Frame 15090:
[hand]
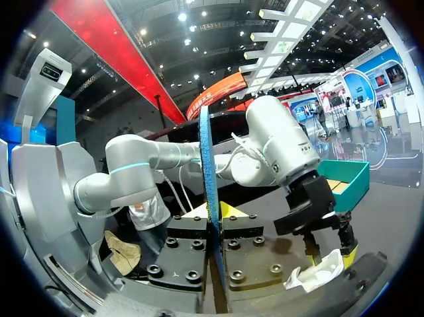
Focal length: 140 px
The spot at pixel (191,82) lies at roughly 6.3 meters from the camera.
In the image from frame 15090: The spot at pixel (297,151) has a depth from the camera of 0.2 meters.
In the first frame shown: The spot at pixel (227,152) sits 2.6 meters from the camera.
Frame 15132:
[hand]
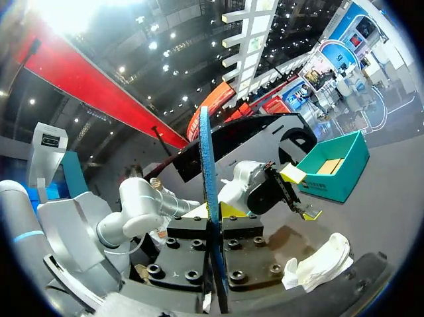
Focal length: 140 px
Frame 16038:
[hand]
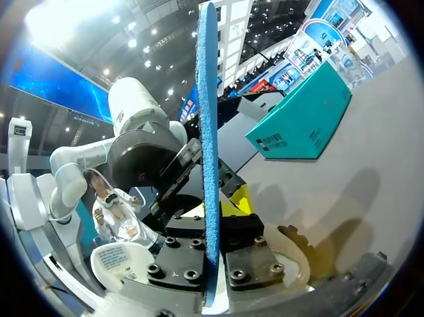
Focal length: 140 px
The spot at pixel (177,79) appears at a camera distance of 6.0 meters.
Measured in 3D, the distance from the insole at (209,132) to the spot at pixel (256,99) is 2.8 meters.
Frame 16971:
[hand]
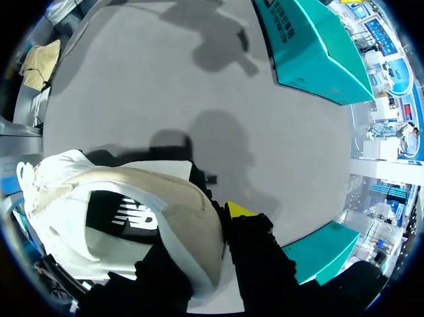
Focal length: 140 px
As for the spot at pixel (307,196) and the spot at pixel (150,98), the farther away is the spot at pixel (307,196).
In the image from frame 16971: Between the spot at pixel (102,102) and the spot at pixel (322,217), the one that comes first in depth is the spot at pixel (102,102).
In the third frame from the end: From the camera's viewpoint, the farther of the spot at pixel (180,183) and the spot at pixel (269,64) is the spot at pixel (269,64).
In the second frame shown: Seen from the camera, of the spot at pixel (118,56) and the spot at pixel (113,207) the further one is the spot at pixel (113,207).
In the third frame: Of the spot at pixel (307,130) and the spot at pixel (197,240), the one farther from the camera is the spot at pixel (307,130).
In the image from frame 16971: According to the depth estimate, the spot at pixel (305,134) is 0.3 meters from the camera.
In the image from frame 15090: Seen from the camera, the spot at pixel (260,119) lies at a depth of 0.3 meters.
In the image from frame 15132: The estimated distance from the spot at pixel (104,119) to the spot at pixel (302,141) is 7.1 meters.
